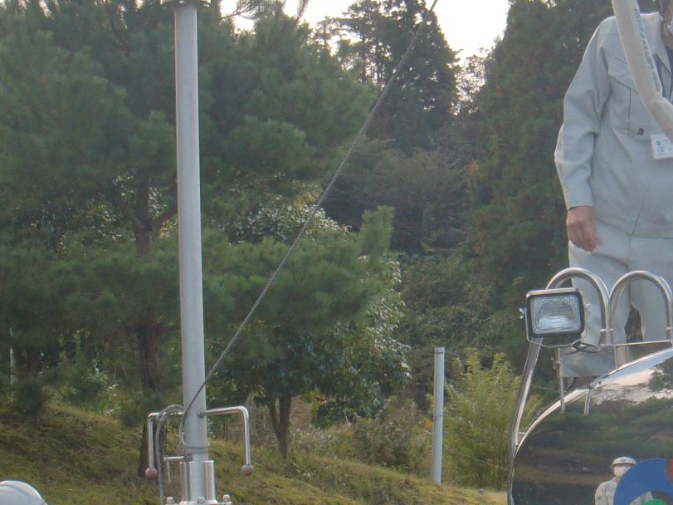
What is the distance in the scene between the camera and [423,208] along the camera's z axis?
174 feet

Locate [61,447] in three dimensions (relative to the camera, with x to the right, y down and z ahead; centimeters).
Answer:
(-286, 205, 1640)

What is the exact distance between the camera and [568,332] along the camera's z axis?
16.4 ft

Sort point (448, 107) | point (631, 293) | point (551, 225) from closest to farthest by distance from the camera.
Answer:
point (631, 293), point (551, 225), point (448, 107)

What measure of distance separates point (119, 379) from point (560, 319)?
1167 centimetres

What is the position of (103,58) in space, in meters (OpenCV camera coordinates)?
(-2.32, -1.93, 16.09)

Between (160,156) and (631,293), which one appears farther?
(160,156)

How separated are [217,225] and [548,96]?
18.7m

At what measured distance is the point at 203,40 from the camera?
16.0m

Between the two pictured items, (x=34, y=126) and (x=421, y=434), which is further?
(x=421, y=434)

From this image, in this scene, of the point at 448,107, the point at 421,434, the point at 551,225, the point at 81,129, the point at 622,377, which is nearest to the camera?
the point at 622,377

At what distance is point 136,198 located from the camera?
16728 millimetres

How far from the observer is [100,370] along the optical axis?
642 inches

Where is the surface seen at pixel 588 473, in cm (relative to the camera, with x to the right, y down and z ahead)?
(76, 66, 456)

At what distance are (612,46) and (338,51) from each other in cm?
1191

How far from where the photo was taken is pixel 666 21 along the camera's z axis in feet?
20.0

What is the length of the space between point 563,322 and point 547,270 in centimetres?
3015

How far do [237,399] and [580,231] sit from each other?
1455 centimetres

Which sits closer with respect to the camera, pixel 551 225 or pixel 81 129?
pixel 81 129

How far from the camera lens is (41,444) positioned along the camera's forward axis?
638 inches

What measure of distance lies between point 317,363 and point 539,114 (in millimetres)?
16034

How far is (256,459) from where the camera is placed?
1893 cm

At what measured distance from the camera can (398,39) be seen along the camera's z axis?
66716mm
